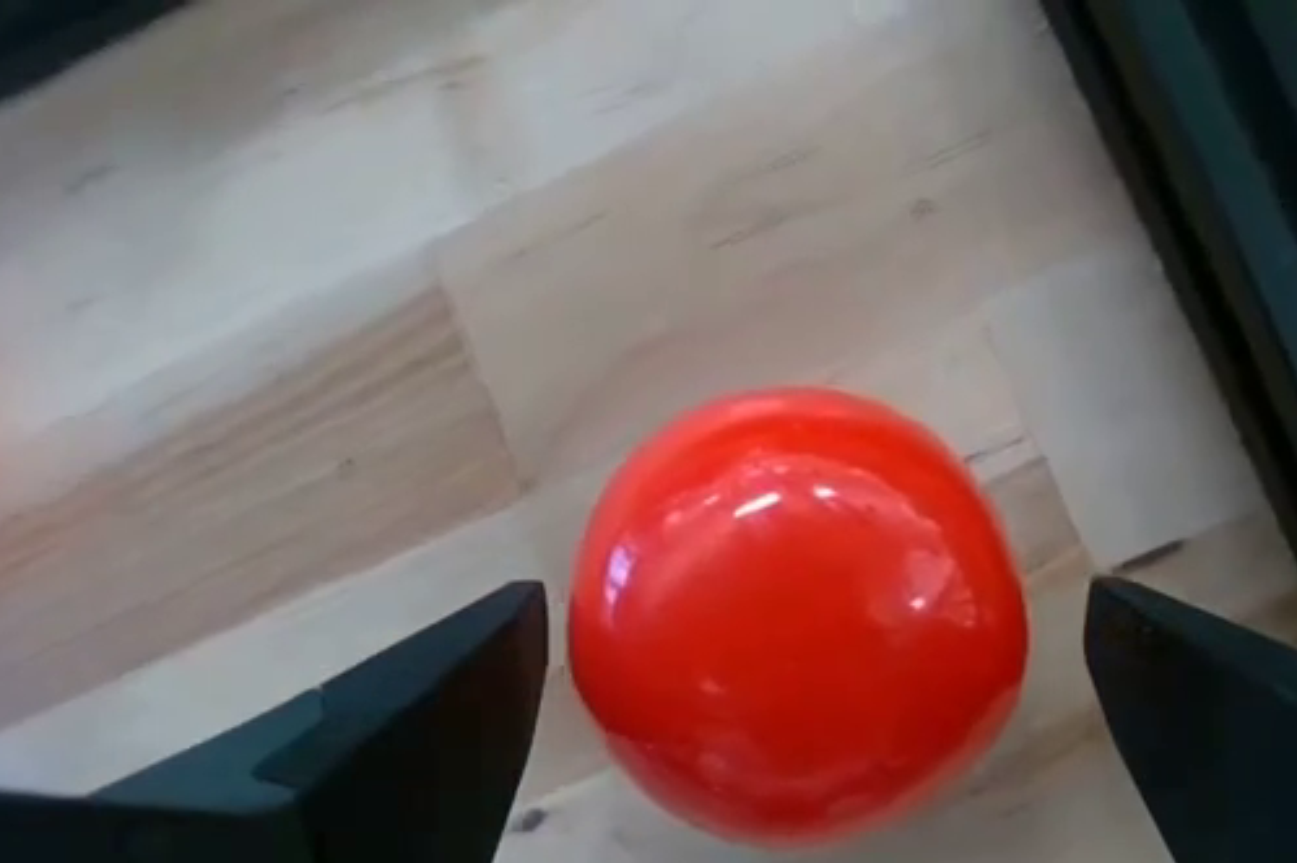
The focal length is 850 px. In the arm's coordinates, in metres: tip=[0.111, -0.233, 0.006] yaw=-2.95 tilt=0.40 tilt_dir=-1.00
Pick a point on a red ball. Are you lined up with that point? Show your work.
Red ball: at (796, 606)
Going straight down, the gripper lands at: (824, 618)
Offset right in the image ≈ -0.002 m
Offset up in the image ≈ 0.004 m
Image right, in the arm's axes = (cos(yaw), sin(yaw)) = (cos(-2.95), sin(-2.95)) = (-0.982, -0.190)
Image up, in the arm's axes = (-sin(yaw), cos(yaw)) = (0.190, -0.982)
Move = offset right × image right + offset up × image up = -0.002 × (-0.982, -0.190) + 0.004 × (0.190, -0.982) = (0.003, -0.004) m
New position = tip + move = (0.111, -0.233) + (0.003, -0.004) = (0.114, -0.237) m
Distance to move = √(0.003² + (-0.004)²) = 0.005 m
Lined up (within 0.02 m)? 0.005 < 0.02, so yes
